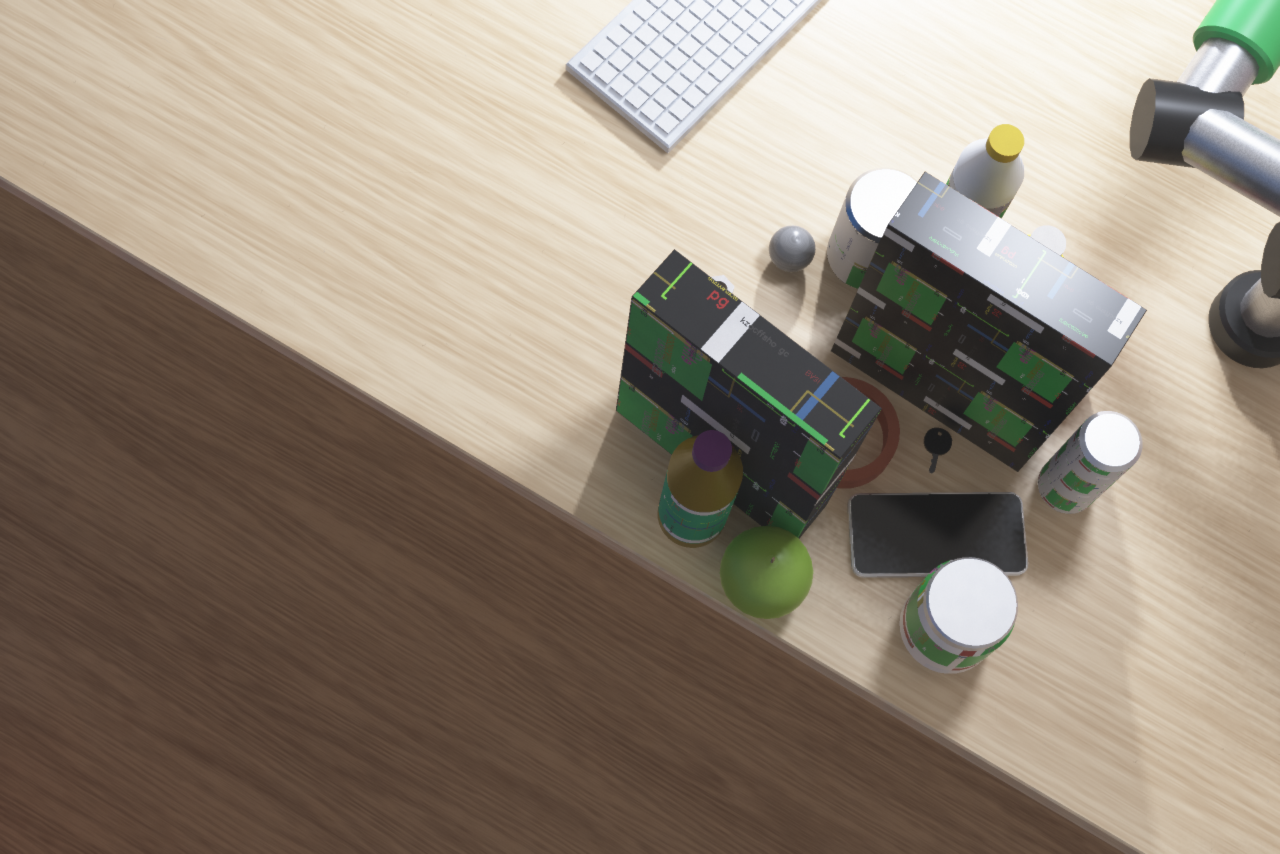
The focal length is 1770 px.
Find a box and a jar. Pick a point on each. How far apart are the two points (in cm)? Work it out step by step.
Box: pixel (981, 323), depth ≈ 139.0 cm
Jar: pixel (959, 615), depth ≈ 143.1 cm
Offset across the image ≈ 23.4 cm
Depth offset = 143.1 - 139.0 = 4.1 cm
Total distance = sqrt(offset across the image^2 + depth offset^2) = sqrt(23.4^2 + 4.1^2) = 23.8 cm
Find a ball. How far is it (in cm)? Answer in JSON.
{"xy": [792, 248], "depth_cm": 159.1}
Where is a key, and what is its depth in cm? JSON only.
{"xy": [937, 445], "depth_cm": 158.0}
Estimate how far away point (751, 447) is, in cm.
140.7
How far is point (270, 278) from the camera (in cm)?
159.7
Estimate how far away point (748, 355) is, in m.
1.317
